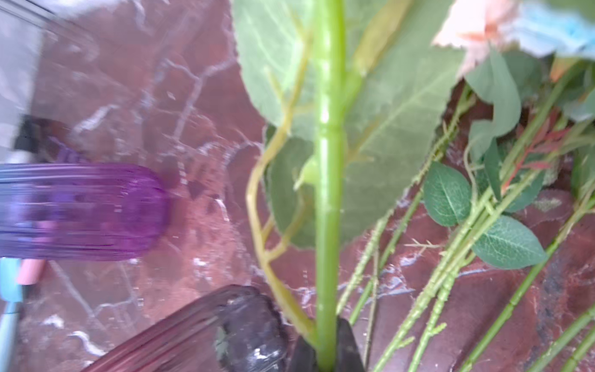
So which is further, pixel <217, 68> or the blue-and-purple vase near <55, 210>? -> Pixel <217, 68>
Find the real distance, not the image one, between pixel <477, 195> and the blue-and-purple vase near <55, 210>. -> 35.2 cm
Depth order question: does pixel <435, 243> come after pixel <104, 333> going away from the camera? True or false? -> False
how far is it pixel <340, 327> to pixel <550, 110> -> 15.6 cm
